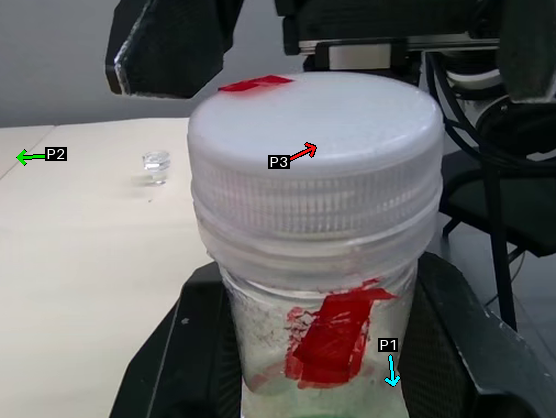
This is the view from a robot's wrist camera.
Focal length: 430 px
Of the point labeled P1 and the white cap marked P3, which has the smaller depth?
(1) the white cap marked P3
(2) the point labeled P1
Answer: 1
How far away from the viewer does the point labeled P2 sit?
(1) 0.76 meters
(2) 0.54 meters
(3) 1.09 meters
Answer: 2
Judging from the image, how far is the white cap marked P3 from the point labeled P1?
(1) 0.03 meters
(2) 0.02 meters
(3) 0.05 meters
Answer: 3
